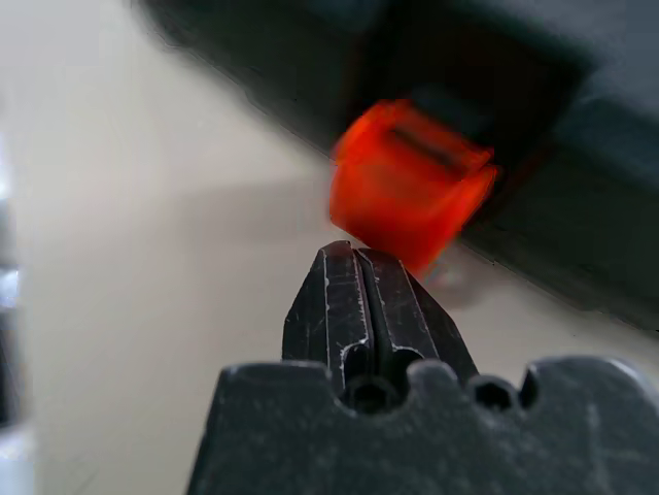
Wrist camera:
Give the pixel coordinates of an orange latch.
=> x=411, y=197
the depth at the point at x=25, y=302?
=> 111 millimeters
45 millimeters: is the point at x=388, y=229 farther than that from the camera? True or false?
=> true
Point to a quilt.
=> I don't see any quilt in this image.
